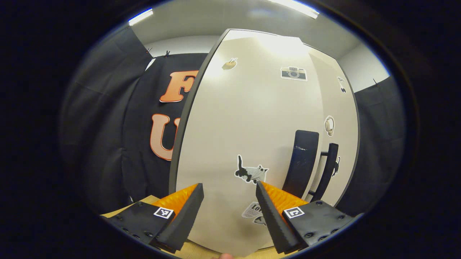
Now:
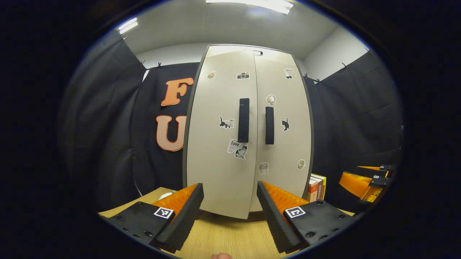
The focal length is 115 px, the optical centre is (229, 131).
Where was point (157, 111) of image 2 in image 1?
[154, 108]
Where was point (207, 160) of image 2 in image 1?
[205, 213]
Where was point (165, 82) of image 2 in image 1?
[170, 73]
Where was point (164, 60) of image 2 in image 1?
[174, 49]
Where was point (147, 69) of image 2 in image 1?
[153, 57]
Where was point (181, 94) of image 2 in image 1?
[186, 89]
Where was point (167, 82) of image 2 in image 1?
[171, 74]
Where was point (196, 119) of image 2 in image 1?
[191, 144]
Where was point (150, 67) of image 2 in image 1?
[157, 55]
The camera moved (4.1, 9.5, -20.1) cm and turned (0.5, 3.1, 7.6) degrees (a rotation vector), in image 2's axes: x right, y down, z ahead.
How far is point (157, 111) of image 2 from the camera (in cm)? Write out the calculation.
In image 1: (154, 108)
Lens distortion: too large to triangulate
Depth by eye: about 89.4 cm
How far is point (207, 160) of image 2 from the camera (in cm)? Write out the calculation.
In image 1: (205, 213)
Lens distortion: too large to triangulate
Depth by eye: about 38.1 cm
